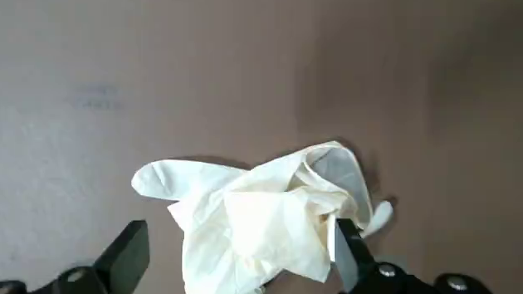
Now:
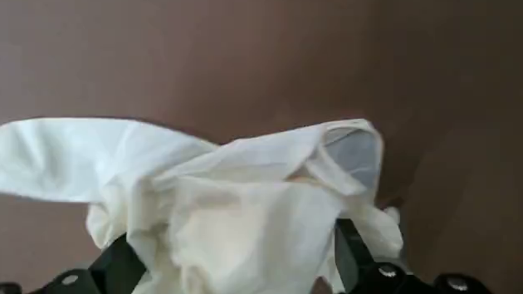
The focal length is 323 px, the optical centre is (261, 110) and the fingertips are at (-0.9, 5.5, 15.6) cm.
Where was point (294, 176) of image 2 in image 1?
[294, 186]
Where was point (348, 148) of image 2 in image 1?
[332, 161]
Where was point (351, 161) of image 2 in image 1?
[338, 170]
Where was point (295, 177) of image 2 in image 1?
[295, 186]
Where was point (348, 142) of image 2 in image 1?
[330, 157]
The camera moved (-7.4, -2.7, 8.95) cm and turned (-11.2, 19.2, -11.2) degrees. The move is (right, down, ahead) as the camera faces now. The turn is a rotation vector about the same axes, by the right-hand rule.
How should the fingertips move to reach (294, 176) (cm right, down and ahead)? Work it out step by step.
Same point in image 1: (294, 186)
Lens distortion: small
With the camera's turn undone = (294, 186) rotated by (11.2, -19.2, 11.2) degrees = (176, 117)
Parallax in x = 176 - 294 = -118 px
Pixels from centre = 176 - 261 = -85 px
Depth = (focal length * move right - pixels from centre * move ahead) / parallax = (323 * (-7.4) - (-85) * 8.95) / (-118) = (-2390.2 - (-760.75)) / (-118) = -1629.45 / (-118) = 13.8 cm
Right of the camera = (x - centre x) * depth / focal length = (294 - 261) * 13.8 / 323 = 1.4 cm
Down from the camera = (y - centre y) * depth / focal length = (176 - 110) * 13.8 / 323 = 2.8 cm
From the fingertips = (right, down, depth) - fingertips = (1.4, 2.8, 13.8) - (-0.9, 5.5, 15.6) = (2.3, -2.7, -1.8) cm
Between the fingers? no
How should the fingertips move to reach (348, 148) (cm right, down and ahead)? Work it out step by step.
Same point in image 1: (332, 161)
Lens distortion: small
With the camera's turn undone = (332, 161) rotated by (11.2, -19.2, 11.2) degrees = (218, 99)
Parallax in x = 218 - 348 = -130 px
Pixels from centre = 218 - 261 = -43 px
Depth = (focal length * move right - pixels from centre * move ahead) / parallax = (323 * (-7.4) - (-43) * 8.95) / (-130) = (-2390.2 - (-384.85)) / (-130) = -2005.35 / (-130) = 15.4 cm
Right of the camera = (x - centre x) * depth / focal length = (348 - 261) * 15.4 / 323 = 4.1 cm
Down from the camera = (y - centre y) * depth / focal length = (148 - 110) * 15.4 / 323 = 1.8 cm
From the fingertips = (right, down, depth) - fingertips = (4.1, 1.8, 15.4) - (-0.9, 5.5, 15.6) = (5.0, -3.7, -0.2) cm
Between the fingers? no
